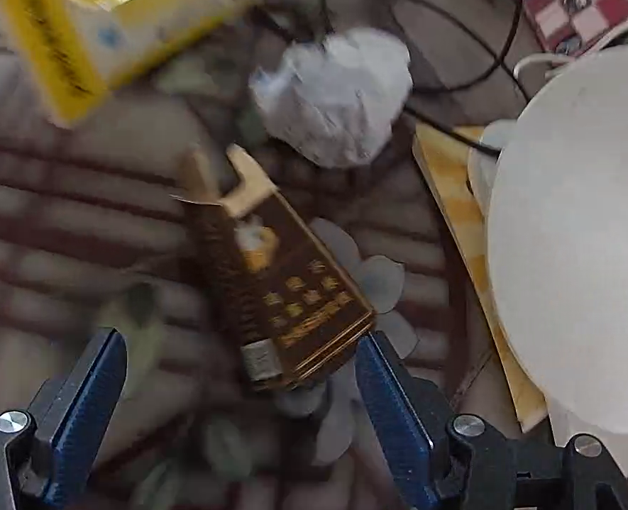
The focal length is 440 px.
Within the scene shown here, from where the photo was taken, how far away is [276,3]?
0.247 metres

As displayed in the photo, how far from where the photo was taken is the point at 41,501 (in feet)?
0.183

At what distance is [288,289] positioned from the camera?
0.149m

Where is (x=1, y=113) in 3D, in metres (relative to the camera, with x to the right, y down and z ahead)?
(-0.151, -0.069, 0.166)

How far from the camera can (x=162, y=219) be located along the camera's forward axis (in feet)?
0.563

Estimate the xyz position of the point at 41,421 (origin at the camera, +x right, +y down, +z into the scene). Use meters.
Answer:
(-0.051, 0.034, 0.068)

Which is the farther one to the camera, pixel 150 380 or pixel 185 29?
pixel 185 29

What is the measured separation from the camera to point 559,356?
6.38 inches

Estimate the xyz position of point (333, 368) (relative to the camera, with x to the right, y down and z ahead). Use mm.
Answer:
(8, 42, 159)

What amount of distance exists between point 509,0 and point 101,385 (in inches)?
18.14

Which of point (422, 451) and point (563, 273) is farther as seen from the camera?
point (563, 273)

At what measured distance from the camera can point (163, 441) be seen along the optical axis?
0.140m

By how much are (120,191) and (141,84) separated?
64 mm

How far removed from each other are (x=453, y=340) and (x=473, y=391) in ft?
0.085

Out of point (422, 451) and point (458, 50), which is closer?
point (422, 451)

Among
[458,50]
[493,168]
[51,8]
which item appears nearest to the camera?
[51,8]

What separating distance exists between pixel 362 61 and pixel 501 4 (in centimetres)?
28.0

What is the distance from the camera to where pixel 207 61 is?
0.694ft

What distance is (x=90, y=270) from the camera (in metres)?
0.154

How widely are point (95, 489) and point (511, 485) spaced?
133 millimetres

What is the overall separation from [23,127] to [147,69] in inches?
2.80

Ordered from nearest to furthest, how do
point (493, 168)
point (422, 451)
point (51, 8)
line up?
point (422, 451) → point (51, 8) → point (493, 168)

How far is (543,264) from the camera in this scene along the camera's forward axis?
6.59 inches
